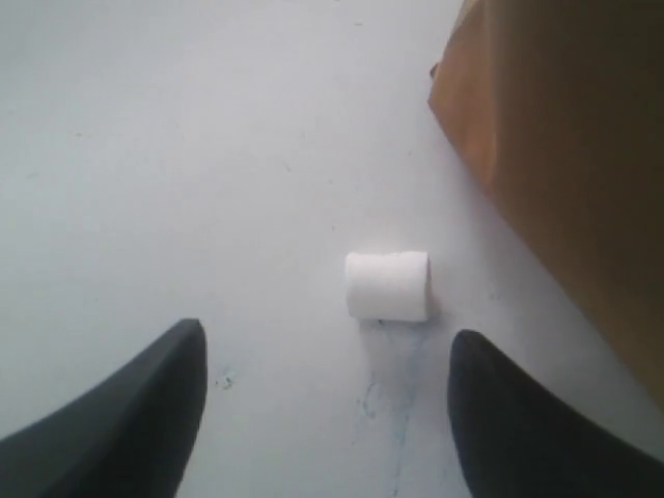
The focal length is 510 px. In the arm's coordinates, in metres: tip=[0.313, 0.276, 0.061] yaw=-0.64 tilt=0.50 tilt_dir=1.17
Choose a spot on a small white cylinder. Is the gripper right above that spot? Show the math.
Small white cylinder: at (388, 285)
Going straight down, the gripper lands at: (345, 342)
Error right in the picture: about 0.014 m
Error up in the picture: about 0.018 m
Picture right, in the arm's axes = (cos(yaw), sin(yaw)) = (cos(-0.64), sin(-0.64)) = (0.802, -0.597)
Picture up, in the arm's axes = (-sin(yaw), cos(yaw)) = (0.597, 0.802)
Move = error right * picture right + error up * picture up = 0.014 * (0.802, -0.597) + 0.018 * (0.597, 0.802) = (0.022, 0.006) m
Goal = tip + move = (0.313, 0.276) + (0.022, 0.006) = (0.335, 0.282) m
Length of the move = sqrt(0.022^2 + 0.006^2) = 0.023 m
Lined up (within 0.02 m)? 0.023 >= 0.02, so no
